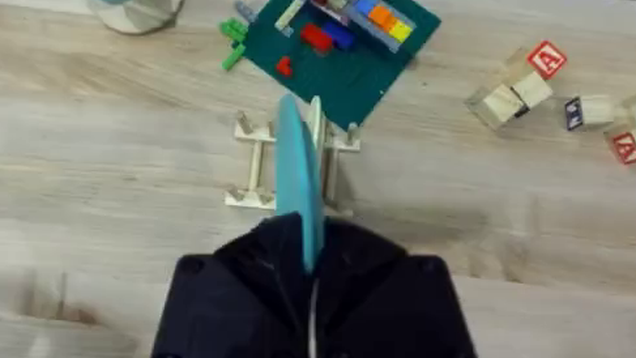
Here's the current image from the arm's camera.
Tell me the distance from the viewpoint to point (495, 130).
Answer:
Close to 49.3 cm.
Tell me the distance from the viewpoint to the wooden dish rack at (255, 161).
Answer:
Close to 47.7 cm.
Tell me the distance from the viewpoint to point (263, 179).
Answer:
Close to 48.1 cm.
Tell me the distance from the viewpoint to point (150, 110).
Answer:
Close to 49.7 cm.
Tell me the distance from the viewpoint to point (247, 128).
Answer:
Close to 47.4 cm.
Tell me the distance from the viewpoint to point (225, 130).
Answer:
Close to 49.4 cm.
